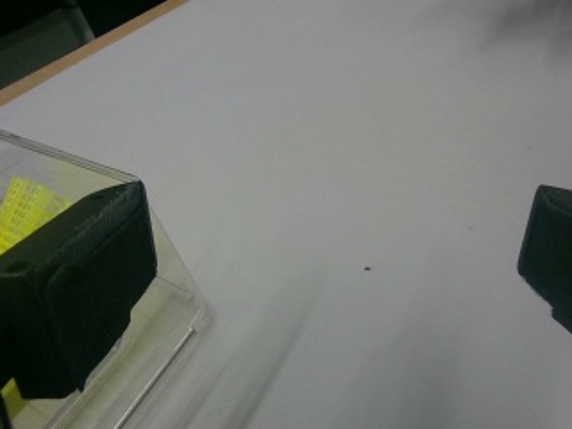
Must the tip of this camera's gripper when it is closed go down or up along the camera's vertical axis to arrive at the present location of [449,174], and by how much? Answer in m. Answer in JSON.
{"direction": "up", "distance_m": 0.029}

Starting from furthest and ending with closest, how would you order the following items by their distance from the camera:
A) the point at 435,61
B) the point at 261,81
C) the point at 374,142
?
the point at 261,81 → the point at 435,61 → the point at 374,142

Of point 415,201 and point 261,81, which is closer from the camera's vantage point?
point 415,201

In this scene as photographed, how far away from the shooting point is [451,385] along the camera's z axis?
0.137m

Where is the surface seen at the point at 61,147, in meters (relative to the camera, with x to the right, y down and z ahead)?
(-0.174, -0.052, 0.310)

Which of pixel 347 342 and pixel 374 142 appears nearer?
pixel 347 342

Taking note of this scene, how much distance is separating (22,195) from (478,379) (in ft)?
0.618

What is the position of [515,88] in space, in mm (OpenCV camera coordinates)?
(163, -90, 264)

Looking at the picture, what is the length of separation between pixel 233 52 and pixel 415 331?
334 millimetres

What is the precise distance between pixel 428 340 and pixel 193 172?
177 mm

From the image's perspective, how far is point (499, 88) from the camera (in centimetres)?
26.8

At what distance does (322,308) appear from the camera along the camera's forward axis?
170mm

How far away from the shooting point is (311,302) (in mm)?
173

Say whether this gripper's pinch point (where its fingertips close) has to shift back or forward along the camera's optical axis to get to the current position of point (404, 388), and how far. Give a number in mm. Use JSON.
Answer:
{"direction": "forward", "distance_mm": 28}

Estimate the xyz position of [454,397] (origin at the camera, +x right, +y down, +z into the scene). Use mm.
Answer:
(60, 65, 134)

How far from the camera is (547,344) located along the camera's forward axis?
14.0 centimetres

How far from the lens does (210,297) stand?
0.609 feet

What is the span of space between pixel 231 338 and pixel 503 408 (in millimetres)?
107

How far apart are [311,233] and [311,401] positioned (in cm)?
8.4

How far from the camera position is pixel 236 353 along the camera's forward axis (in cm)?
16.3

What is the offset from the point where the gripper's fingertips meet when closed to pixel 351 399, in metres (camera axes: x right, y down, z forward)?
(0.007, 0.062, 0.029)

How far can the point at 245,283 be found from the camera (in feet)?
0.616

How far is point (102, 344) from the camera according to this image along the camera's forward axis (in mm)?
72

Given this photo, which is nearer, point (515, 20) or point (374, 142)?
point (374, 142)

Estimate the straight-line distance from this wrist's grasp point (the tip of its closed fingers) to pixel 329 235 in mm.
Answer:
88

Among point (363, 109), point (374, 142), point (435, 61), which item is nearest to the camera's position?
point (374, 142)
